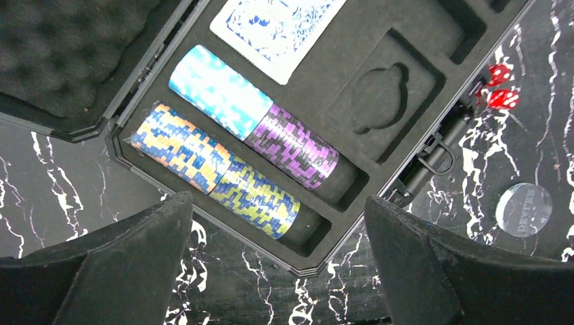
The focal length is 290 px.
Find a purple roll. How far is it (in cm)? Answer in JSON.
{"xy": [292, 145], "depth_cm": 21.8}
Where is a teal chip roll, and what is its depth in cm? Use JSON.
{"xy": [218, 91], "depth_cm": 20.9}
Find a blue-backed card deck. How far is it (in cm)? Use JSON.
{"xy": [276, 28], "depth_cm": 21.0}
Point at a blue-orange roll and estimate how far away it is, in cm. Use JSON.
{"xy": [181, 146], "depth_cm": 20.9}
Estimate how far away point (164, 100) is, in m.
0.216
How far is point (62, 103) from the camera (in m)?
0.201
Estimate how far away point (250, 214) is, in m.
0.228
